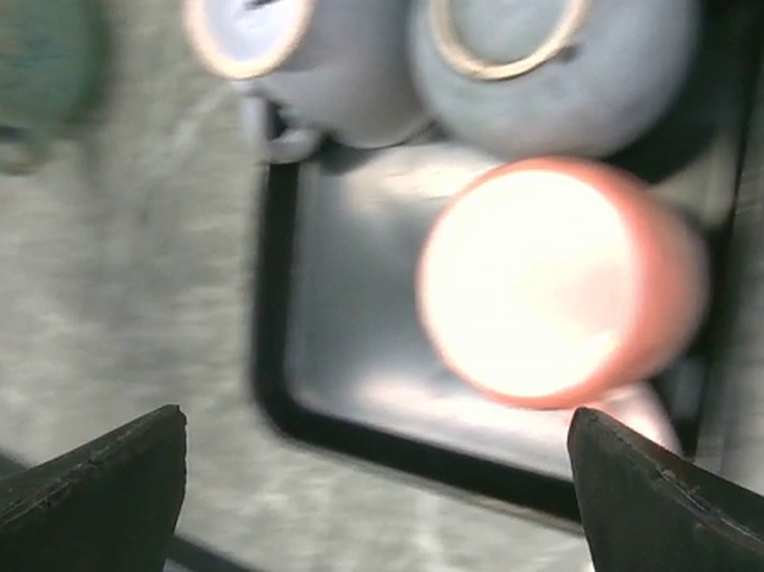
**Question:** For the longest reach from an image edge to the green mug near (2, 44), should the arm enter from the left or right edge?
**Answer:** right

**Question:** In a left-to-right mirrored copy of this picture, which half holds the green mug near (2, 44): right or left?
**Answer:** right

